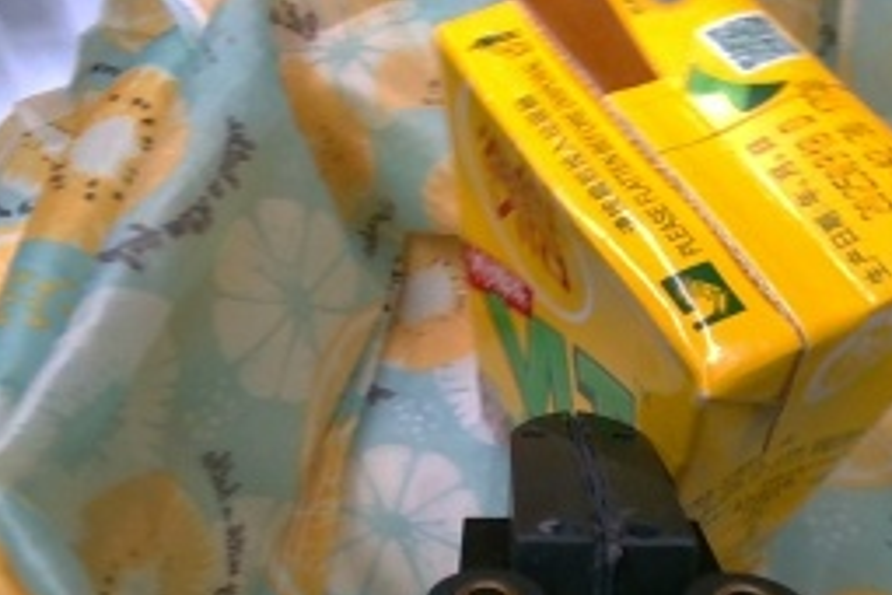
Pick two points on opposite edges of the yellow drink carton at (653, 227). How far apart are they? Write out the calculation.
Physical size: about 8.5 cm
Endpoints: (439, 37), (874, 423)
Size in the image = sqrt((874 - 439)^2 + (423 - 37)^2) = 582 px
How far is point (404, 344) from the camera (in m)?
0.203
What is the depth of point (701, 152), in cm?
9.7
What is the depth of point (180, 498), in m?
0.142
